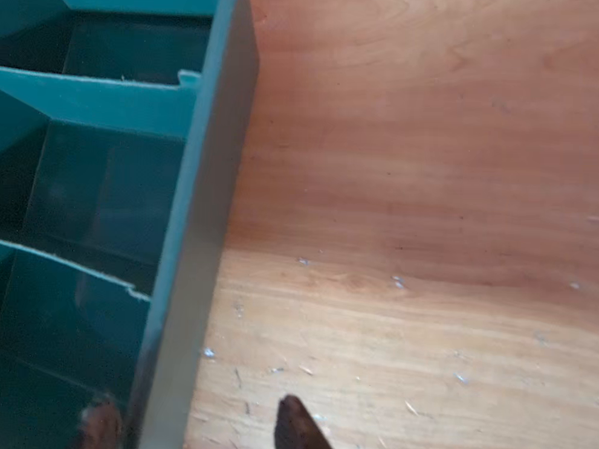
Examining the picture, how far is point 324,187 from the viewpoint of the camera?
18.4cm

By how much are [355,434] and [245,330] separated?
0.055 meters

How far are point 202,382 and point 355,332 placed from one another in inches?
2.69

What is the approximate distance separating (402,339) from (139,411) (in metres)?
0.111

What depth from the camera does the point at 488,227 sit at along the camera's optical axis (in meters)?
0.180

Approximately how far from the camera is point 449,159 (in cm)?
18.3

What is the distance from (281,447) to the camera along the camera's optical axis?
96mm

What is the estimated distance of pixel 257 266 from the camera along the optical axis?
0.183 meters

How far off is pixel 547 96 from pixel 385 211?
73 millimetres

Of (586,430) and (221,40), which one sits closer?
(221,40)

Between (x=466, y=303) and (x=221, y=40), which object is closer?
(x=221, y=40)

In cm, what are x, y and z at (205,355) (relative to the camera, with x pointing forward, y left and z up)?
(18.0, 4.3, -5.4)

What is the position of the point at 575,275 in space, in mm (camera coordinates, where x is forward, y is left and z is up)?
(177, -95, -16)

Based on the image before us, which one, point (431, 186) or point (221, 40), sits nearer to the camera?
point (221, 40)

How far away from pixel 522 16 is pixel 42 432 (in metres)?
0.239

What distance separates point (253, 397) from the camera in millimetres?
178

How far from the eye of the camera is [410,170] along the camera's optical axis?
0.601ft

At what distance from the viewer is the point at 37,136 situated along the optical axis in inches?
6.98

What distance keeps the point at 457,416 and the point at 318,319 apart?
57 millimetres

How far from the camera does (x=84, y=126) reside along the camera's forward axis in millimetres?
182

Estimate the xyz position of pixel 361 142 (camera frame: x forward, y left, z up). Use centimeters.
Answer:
(18.5, -2.5, 3.4)
